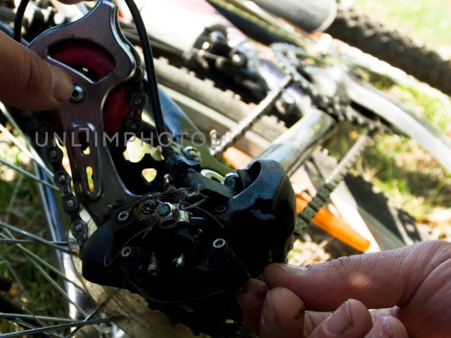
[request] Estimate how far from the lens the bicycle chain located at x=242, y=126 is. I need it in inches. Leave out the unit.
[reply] 29.5
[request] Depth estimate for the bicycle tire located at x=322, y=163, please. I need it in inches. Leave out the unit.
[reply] 32.4
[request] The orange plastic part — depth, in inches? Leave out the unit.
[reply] 31.0
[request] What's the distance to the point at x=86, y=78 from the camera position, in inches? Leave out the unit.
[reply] 23.8
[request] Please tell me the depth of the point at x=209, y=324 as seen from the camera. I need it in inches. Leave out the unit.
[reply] 22.8
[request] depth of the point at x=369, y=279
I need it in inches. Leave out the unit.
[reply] 21.5
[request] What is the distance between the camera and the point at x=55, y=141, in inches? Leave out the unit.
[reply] 24.5
